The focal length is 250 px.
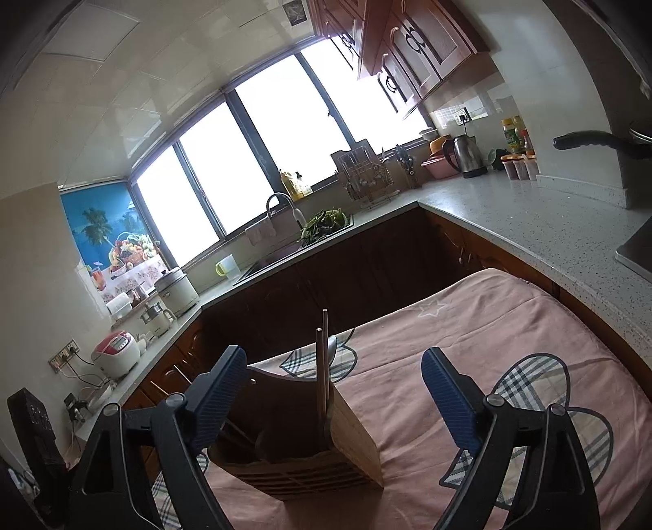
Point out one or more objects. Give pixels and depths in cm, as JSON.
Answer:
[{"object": "holder", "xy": [309, 444], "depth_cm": 20.6}]

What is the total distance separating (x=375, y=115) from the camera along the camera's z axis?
161.1 centimetres

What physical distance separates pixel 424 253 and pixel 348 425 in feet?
3.782

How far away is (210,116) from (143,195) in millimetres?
1069

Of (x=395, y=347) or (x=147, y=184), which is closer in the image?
(x=395, y=347)

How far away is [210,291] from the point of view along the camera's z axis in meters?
1.780

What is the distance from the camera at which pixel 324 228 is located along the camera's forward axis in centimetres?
143.3

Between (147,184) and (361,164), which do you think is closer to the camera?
(361,164)

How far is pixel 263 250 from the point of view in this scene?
73.08 inches

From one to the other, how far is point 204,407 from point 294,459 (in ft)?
0.523

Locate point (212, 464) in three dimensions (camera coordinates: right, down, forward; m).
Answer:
(-0.217, 0.335, 0.325)

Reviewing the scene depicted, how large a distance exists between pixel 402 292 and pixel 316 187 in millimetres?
1011

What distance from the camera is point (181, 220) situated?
203.0cm

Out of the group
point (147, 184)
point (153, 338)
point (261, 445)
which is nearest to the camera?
point (261, 445)

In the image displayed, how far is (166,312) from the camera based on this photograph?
1.394 m

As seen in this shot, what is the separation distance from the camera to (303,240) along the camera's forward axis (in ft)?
4.892

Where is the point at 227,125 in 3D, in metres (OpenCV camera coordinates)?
(-0.875, -1.301, 1.701)

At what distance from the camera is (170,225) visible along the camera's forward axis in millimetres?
2055
